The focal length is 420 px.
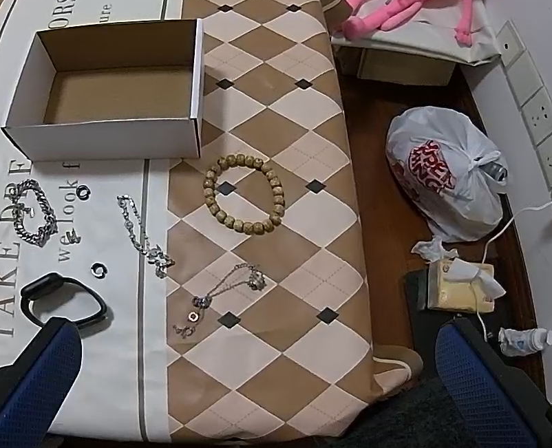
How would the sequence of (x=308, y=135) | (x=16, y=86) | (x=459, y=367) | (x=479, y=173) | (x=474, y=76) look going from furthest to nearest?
(x=474, y=76) → (x=479, y=173) → (x=308, y=135) → (x=16, y=86) → (x=459, y=367)

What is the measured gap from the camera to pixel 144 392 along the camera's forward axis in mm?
321

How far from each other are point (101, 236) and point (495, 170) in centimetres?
70.2

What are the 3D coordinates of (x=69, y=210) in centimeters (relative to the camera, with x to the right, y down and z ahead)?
(-19.3, -1.1, 36.4)

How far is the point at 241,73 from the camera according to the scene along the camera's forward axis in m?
0.430

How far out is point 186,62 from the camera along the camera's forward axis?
41.9 cm

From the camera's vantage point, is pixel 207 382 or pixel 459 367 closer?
pixel 459 367

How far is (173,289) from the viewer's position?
1.154ft

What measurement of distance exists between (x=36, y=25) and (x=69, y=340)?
50.0 cm

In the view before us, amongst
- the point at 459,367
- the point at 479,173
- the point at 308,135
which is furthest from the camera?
the point at 479,173

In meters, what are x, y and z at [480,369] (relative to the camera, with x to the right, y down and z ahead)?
(0.048, 0.034, 0.087)

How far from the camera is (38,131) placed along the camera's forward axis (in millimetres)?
323

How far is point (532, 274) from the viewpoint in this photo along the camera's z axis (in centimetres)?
75.5

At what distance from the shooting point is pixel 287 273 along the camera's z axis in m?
0.366

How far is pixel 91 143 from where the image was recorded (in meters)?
0.352

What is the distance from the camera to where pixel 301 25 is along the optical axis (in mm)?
462

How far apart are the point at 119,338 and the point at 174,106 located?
9.05 inches

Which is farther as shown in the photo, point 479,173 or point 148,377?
point 479,173

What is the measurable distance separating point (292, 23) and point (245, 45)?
69mm

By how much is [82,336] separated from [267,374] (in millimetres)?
161

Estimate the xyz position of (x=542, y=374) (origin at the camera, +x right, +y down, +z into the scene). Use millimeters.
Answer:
(550, 316, 714)

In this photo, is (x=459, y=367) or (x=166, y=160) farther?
(x=166, y=160)

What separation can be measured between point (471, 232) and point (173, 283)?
67.5 cm
